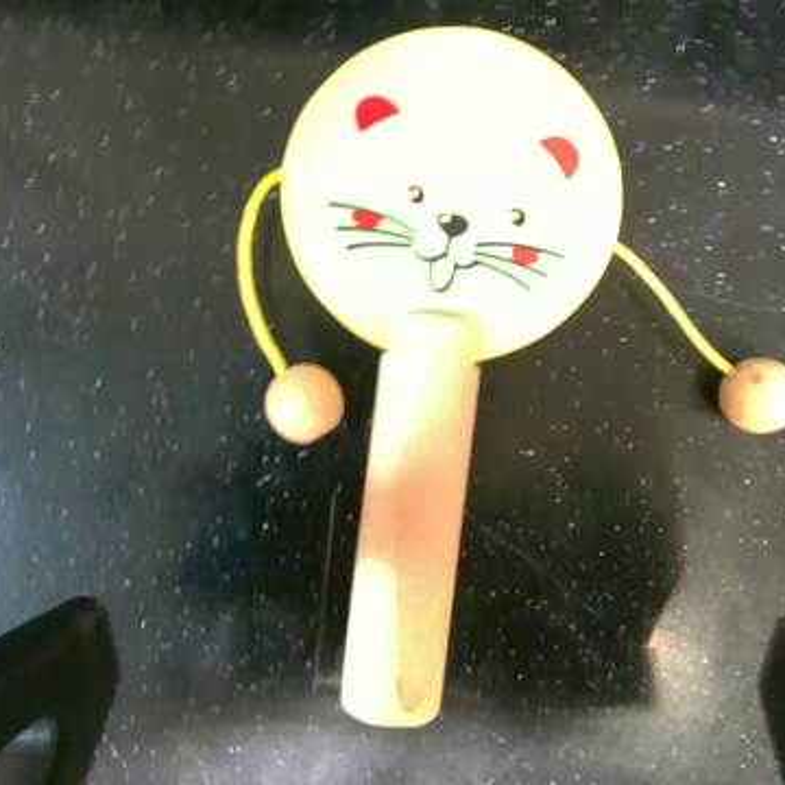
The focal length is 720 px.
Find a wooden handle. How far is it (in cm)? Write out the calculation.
Location: (430, 373)
Edge pixels: (387, 724), (435, 314)
Size in the image = √((435 − 387)² + (724 − 314)²) = 413 px
Physical size ≈ 5.5 cm
Distance = focal length × physical size ÷ size in the image = 720 × 5.5 ÷ 413 = 9.6 cm
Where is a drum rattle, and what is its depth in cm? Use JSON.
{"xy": [450, 175], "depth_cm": 9.7}
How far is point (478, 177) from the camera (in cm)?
9.7
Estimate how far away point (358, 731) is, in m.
0.120
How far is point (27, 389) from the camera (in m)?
0.113
